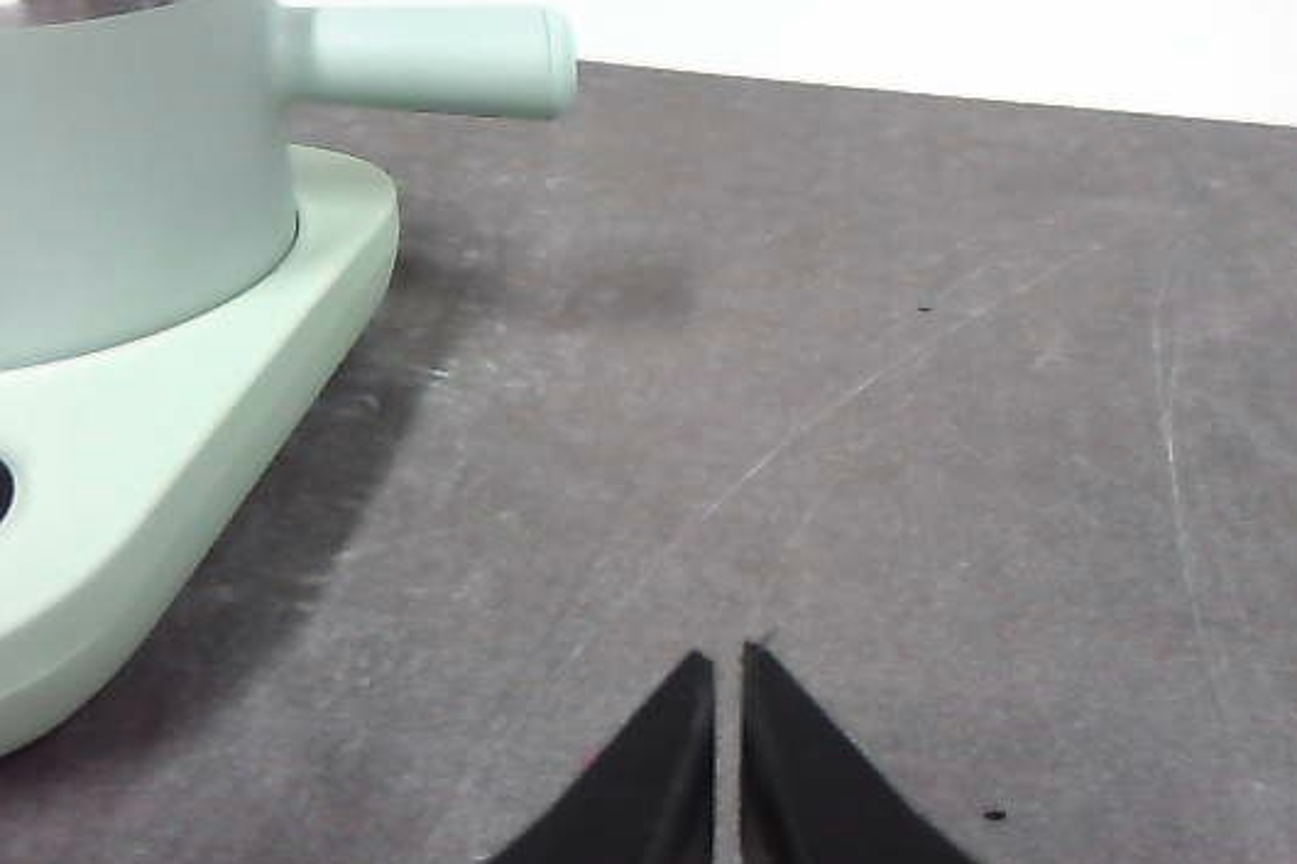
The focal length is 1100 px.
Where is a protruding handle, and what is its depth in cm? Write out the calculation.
Position in the image: (471, 59)
Opposite edges: (280, 62), (576, 62)
Span in pixels = 576 - 280 = 296 px
True span ≈ 8.0 cm
Depth = focal length * true span / span in pixels = 1100 * 8.0 / 296 = 29.7 cm
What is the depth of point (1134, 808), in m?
0.25
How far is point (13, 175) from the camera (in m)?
0.24
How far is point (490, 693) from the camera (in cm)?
26.5
